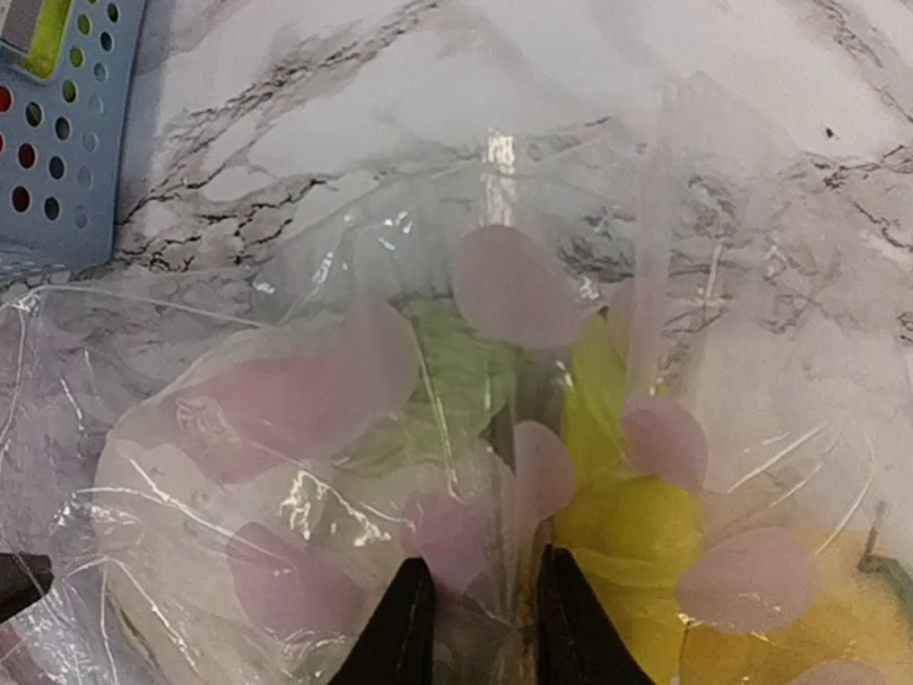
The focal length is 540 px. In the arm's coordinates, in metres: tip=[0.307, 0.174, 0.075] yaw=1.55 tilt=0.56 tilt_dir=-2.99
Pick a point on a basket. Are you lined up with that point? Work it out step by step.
Basket: pixel (52, 129)
Where the gripper would land: (504, 489)
Error right in the image ≈ -0.150 m
Error up in the image ≈ 0.116 m
Image right, in the arm's axes = (cos(yaw), sin(yaw)) = (cos(1.55), sin(1.55)) = (0.021, 1.000)
Image up, in the arm's axes = (-sin(yaw), cos(yaw)) = (-1.000, 0.021)
Move = error right × image right + error up × image up = -0.150 × (0.021, 1.000) + 0.116 × (-1.000, 0.021) = (-0.119, -0.148) m
New position = tip + move = (0.307, 0.174) + (-0.119, -0.148) = (0.188, 0.026) m
Length of the move = √((-0.119)² + (-0.148)²) = 0.190 m
Lined up (within 0.02 m)? 0.190 ≥ 0.02, so no
